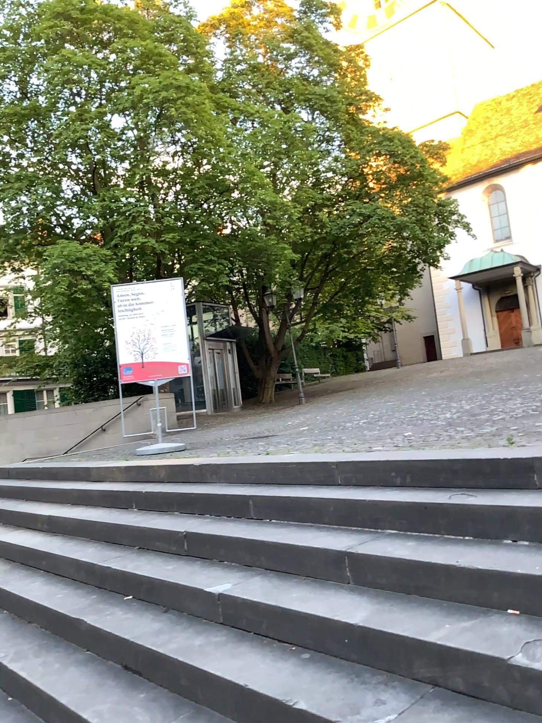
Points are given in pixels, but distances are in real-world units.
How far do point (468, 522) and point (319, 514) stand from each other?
937 millimetres

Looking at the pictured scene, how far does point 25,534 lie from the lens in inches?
185

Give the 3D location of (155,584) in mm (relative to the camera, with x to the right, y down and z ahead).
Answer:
(-616, 1242, 3229)

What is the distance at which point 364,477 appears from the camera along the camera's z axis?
3.41m

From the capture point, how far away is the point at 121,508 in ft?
15.5

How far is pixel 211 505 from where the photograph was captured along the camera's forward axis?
405 centimetres

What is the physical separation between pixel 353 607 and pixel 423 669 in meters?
0.41

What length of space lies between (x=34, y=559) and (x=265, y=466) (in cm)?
182

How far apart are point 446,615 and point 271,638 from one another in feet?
2.53

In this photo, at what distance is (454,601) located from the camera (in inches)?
87.6

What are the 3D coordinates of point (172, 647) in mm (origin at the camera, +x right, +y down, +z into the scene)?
(-420, 1263, 2586)

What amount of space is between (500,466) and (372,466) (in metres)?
0.80

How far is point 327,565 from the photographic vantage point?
8.87 ft

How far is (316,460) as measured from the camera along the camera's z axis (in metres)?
3.83

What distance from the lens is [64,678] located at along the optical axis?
2783mm

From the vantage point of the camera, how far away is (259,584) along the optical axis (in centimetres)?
279

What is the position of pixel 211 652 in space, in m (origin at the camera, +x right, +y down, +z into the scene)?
(-0.24, 1.22, 2.45)
